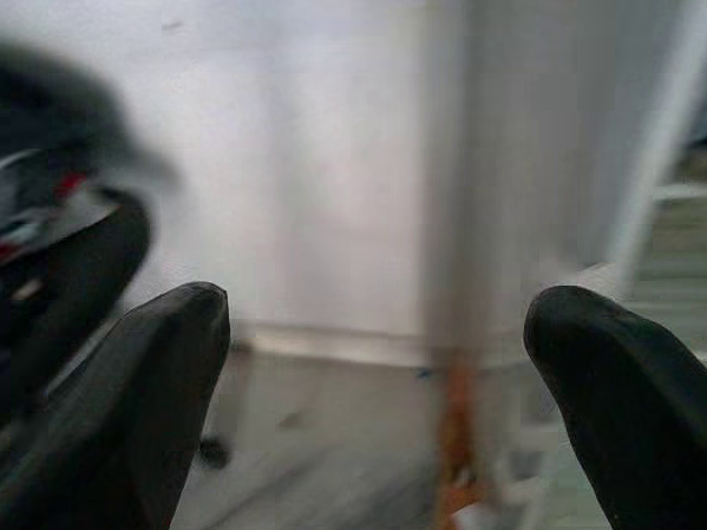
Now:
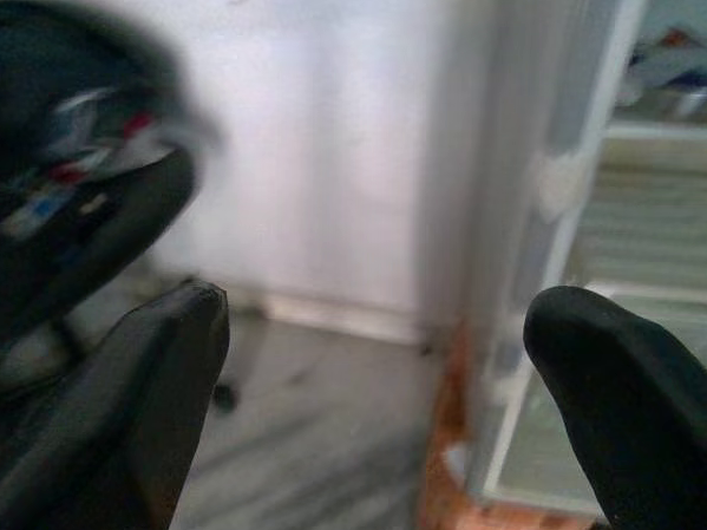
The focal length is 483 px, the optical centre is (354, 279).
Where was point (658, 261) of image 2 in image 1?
[686, 317]
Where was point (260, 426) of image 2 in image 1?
[256, 480]
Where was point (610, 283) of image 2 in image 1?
hidden
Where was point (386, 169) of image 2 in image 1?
[362, 194]
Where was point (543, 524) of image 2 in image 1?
out of view
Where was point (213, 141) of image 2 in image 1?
[164, 182]
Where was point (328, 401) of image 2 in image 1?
[326, 444]
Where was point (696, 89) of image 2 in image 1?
out of view
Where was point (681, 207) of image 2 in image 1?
[703, 236]
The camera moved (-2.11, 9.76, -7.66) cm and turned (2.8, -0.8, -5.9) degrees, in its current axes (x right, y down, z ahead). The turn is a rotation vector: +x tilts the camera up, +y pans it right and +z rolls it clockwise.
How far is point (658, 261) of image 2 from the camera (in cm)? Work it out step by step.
Same point in image 1: (686, 317)
Lens distortion: small
Without the rotation = (686, 317) rotated by (-2.8, 0.8, 5.9) degrees = (691, 376)
Shift in y = 376 - 261 = 115 px
Pixels from centre = 376 - 279 = 97 px
Depth = (focal length * move down - pixels from centre * move ahead) / shift = (483 * 9.76 - 97 * (-7.66)) / 115 = (4714.08 - (-743.02)) / 115 = 5457.1 / 115 = 47.5 cm
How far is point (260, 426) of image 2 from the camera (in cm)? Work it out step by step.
Same point in image 1: (256, 480)
Lens distortion: small
Without the rotation = (256, 480) rotated by (-2.8, 0.8, 5.9) degrees = (239, 496)
Shift in y = 496 - 426 = 70 px
Pixels from centre = 496 - 279 = 217 px
Depth = (focal length * move down - pixels from centre * move ahead) / shift = (483 * 9.76 - 217 * (-7.66)) / 70 = (4714.08 - (-1662.22)) / 70 = 6376.3 / 70 = 91.1 cm
